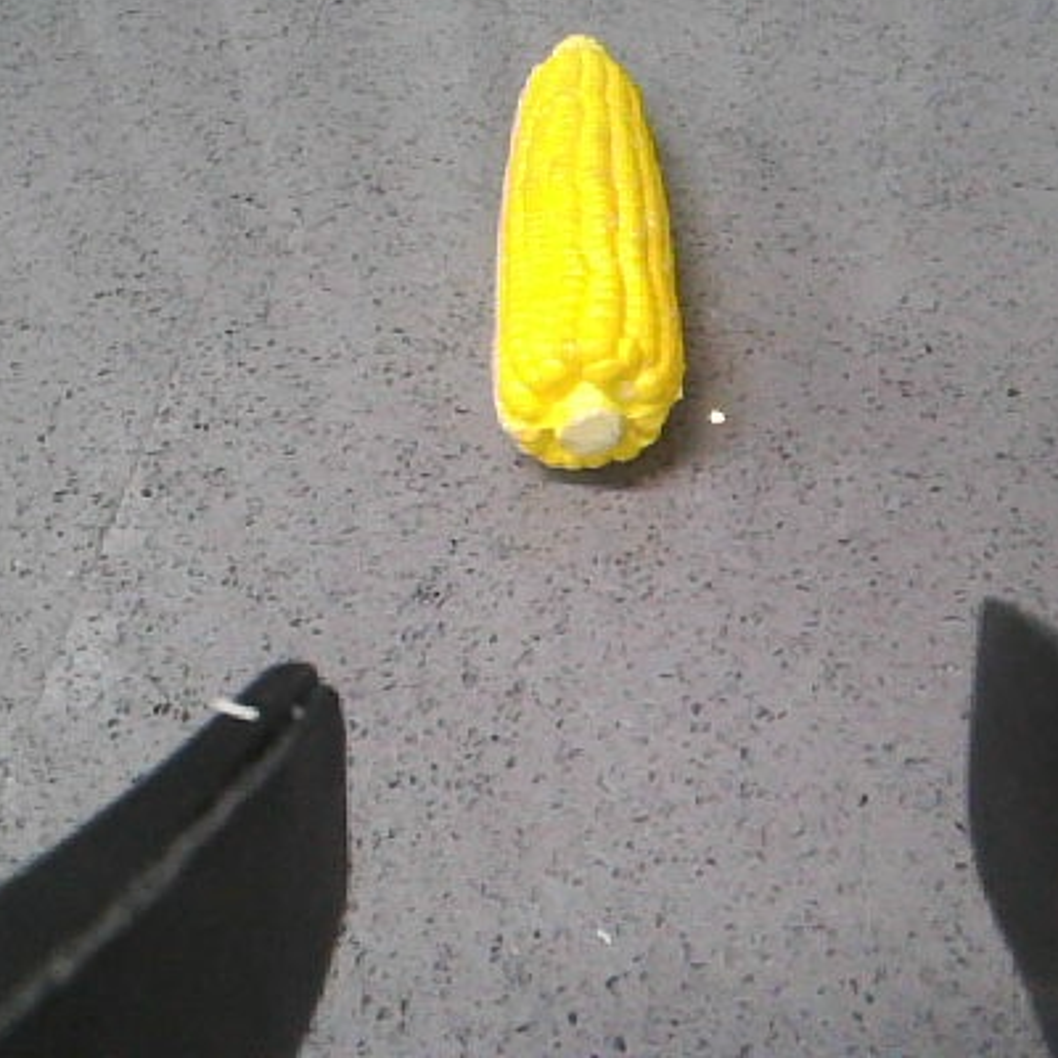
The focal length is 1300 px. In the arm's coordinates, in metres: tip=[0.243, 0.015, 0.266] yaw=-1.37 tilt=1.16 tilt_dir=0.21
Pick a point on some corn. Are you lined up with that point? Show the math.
Corn: at (585, 279)
Spot straight below the gripper: below the image
Gap right in the image ≈ -0.021 m
Gap up in the image ≈ 0.191 m
Image right, in the arm's axes = (cos(yaw), sin(yaw)) = (cos(-1.37), sin(-1.37)) = (0.199, -0.980)
Image up, in the arm's axes = (-sin(yaw), cos(yaw)) = (0.980, 0.199)
Move = gap right × image right + gap up × image up = -0.021 × (0.199, -0.980) + 0.191 × (0.980, 0.199) = (0.183, 0.059) m
Target = tip + move = (0.243, 0.015) + (0.183, 0.059) = (0.426, 0.074) m
Distance to move = √(0.183² + 0.059²) = 0.192 m
Lined up (within 0.02 m)? 0.192 ≥ 0.02, so no
